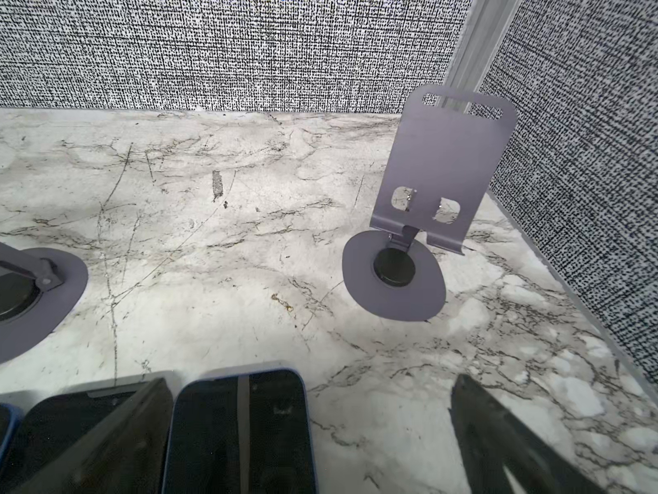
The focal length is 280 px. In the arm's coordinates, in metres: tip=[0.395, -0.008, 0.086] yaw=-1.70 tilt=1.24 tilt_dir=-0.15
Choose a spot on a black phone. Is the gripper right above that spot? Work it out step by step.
Black phone: at (239, 429)
Spot straight below the gripper: (295, 438)
Gap right in the image: about -0.029 m
Gap up in the image: about 0.003 m
Image right, in the arm's axes = (cos(yaw), sin(yaw)) = (cos(-1.70), sin(-1.70)) = (-0.129, -0.992)
Image up, in the arm's axes = (-sin(yaw), cos(yaw)) = (0.992, -0.129)
Move = gap right * image right + gap up * image up = -0.029 * (-0.129, -0.992) + 0.003 * (0.992, -0.129) = (0.007, 0.028) m
Goal = tip + move = (0.395, -0.008) + (0.007, 0.028) = (0.402, 0.020) m
Length of the move = sqrt(0.007^2 + 0.028^2) = 0.029 m
Lined up (within 0.02 m)? 0.029 >= 0.02, so no
